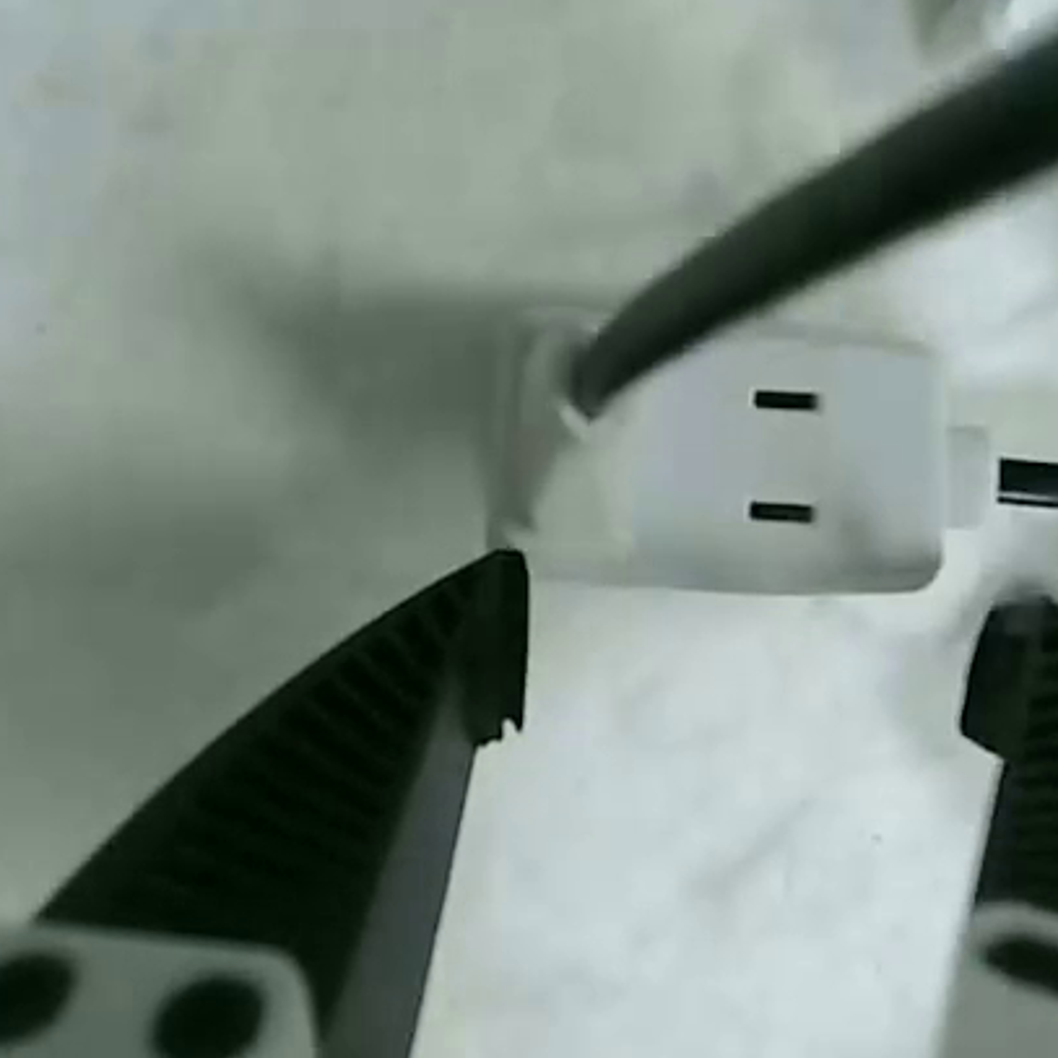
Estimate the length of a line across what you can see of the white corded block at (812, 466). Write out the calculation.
True size ≈ 5.5 cm
Opposite edges: (500, 443), (995, 481)
Size in pixels = √((995 − 500)² + (481 − 443)²) = 496 px
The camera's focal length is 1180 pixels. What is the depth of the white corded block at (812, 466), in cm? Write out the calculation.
Depth = focal length × true size / size in pixels = 1180 × 5.5 / 496 = 13.1 cm
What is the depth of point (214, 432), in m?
0.143
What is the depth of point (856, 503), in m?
0.125
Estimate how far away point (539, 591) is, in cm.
14.5
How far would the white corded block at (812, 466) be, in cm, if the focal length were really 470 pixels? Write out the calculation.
Depth = focal length × true size / size in pixels = 470 × 5.5 / 496 = 5.2 cm
